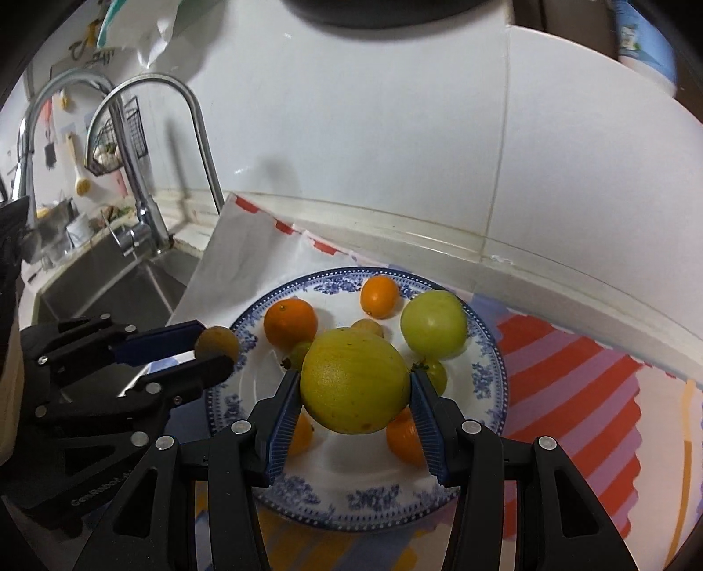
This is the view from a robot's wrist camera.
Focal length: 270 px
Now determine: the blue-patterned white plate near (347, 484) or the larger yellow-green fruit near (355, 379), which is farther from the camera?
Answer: the blue-patterned white plate
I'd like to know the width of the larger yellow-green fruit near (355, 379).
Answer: 4.6 centimetres
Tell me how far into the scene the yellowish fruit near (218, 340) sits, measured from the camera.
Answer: 14.0 centimetres
